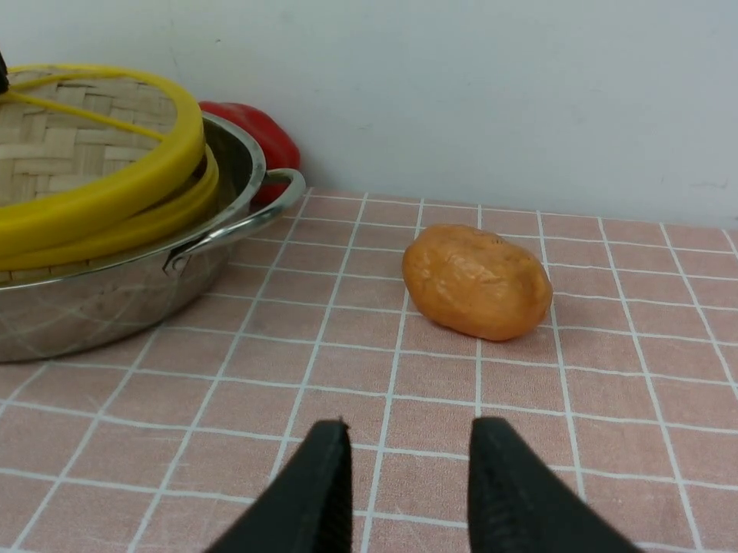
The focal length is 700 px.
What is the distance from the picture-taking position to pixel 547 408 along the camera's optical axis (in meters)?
0.380

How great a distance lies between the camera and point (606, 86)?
1.743ft

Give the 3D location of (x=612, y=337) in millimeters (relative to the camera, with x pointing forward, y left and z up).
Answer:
(437, -154, -39)

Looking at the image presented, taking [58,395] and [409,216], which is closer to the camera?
[58,395]

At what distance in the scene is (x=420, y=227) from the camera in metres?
0.558

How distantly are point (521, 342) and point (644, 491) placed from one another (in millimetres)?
122

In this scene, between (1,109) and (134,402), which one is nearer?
(134,402)

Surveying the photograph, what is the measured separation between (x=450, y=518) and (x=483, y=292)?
5.22 inches

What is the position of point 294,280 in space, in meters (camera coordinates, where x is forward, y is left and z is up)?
(0.485, 0.052, -0.003)

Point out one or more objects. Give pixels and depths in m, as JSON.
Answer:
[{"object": "lid", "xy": [36, 146], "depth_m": 0.411}, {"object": "pot", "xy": [74, 307], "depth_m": 0.367}]

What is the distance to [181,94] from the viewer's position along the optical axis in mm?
464

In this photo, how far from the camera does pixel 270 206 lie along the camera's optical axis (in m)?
0.394

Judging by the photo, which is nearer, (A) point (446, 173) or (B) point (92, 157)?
(B) point (92, 157)

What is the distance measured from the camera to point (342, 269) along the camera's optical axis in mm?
501

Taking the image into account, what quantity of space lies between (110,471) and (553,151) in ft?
1.335

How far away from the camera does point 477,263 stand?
0.402 meters

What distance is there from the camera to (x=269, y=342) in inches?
16.75

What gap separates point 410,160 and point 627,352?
0.257 meters
